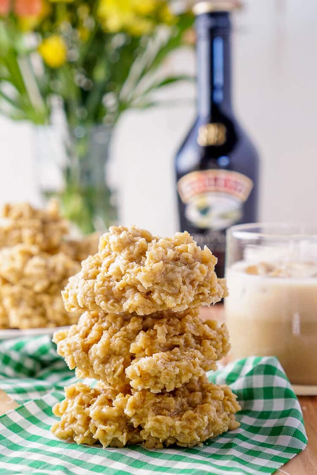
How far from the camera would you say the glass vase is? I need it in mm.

1041 mm

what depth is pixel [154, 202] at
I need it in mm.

1234 mm

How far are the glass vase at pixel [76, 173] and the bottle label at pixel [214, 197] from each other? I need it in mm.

173 mm

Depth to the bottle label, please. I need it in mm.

954 mm

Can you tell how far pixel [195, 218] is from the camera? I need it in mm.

965 mm

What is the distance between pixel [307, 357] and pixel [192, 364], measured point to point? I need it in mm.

130 mm

